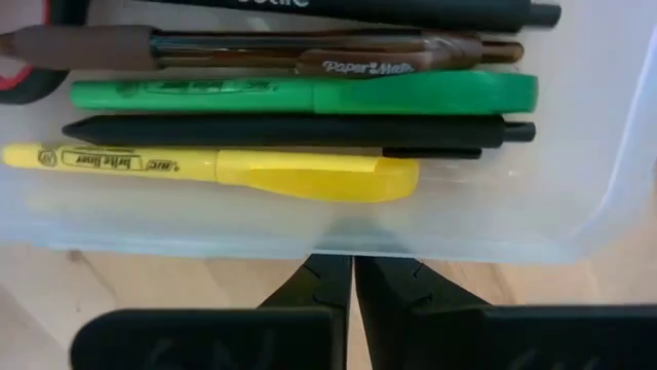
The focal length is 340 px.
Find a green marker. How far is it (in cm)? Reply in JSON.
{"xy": [457, 91], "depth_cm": 8.5}
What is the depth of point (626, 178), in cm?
10.6
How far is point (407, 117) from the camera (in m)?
0.092
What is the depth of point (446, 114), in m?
0.091
